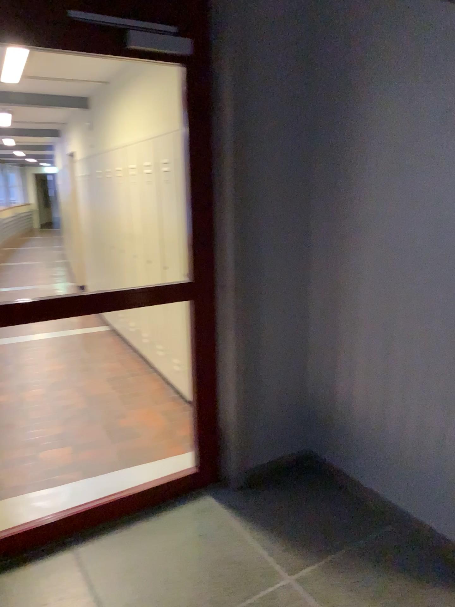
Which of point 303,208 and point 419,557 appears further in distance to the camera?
point 303,208

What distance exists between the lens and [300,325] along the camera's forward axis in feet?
8.93

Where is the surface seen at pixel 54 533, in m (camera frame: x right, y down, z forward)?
(-0.76, 1.05, 2.23)

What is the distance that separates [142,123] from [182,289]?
1789mm

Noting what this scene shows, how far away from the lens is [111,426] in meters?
3.30

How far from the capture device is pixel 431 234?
1958mm

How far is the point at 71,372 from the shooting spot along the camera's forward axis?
425 cm

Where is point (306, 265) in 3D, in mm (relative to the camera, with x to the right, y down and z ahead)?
(417, -165, 2646)

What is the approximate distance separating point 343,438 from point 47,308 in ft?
5.16

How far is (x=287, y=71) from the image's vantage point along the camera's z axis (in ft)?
7.91

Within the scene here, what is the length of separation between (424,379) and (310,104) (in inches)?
54.7

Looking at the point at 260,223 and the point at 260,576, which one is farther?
the point at 260,223

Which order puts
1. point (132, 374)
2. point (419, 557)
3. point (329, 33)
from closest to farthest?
1. point (419, 557)
2. point (329, 33)
3. point (132, 374)

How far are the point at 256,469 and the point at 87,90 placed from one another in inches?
141

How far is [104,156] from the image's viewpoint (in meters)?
4.66

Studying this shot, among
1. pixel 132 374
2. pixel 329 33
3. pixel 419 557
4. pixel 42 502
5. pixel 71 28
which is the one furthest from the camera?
pixel 132 374

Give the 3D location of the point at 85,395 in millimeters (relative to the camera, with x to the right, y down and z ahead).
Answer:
(-1062, 745, 3775)

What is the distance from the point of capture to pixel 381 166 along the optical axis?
2127mm

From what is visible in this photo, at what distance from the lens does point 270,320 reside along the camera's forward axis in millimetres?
2607

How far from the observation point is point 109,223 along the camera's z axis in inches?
189

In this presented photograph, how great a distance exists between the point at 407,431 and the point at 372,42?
5.43ft

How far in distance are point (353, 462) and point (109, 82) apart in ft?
11.6
